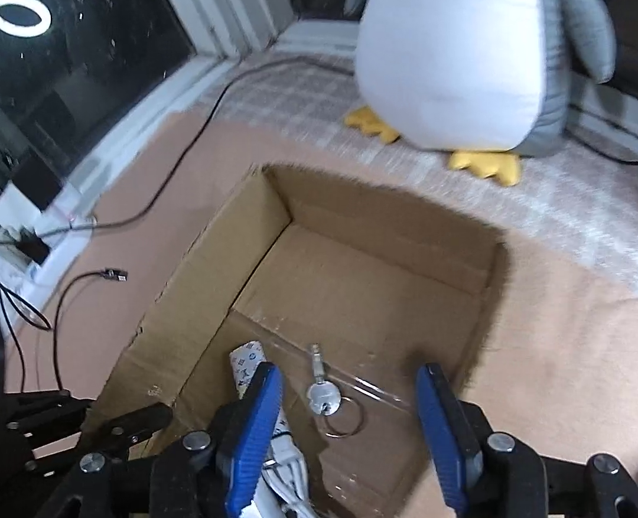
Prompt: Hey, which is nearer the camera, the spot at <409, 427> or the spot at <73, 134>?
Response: That would be the spot at <409, 427>.

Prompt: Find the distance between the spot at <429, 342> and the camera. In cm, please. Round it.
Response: I'd estimate 20 cm.

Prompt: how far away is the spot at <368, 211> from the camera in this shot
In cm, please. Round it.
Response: Maybe 22 cm.

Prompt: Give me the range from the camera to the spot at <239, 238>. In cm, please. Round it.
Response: Roughly 24 cm.

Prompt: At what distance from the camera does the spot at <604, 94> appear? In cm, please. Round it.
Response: 25 cm or so.

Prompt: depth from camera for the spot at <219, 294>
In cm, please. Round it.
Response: I'd say 24 cm.

